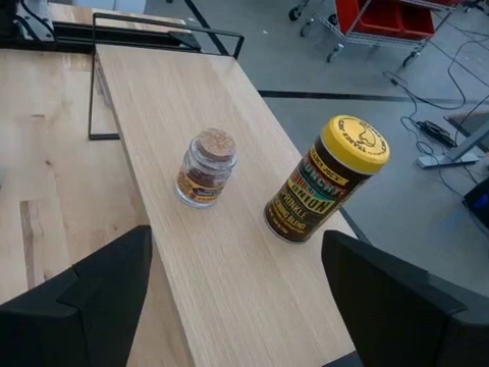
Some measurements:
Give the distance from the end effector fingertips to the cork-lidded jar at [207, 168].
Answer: around 148 millimeters
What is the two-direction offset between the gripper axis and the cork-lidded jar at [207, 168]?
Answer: left: 11 millimeters, down: 21 millimeters
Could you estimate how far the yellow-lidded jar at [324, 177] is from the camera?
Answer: around 238 millimeters
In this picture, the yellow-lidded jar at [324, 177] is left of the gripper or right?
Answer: right
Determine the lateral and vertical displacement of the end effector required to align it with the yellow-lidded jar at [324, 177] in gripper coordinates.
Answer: right: 73 millimeters, down: 22 millimeters
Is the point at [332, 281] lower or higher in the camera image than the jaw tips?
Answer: lower
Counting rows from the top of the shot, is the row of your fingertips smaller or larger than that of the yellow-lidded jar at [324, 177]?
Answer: larger
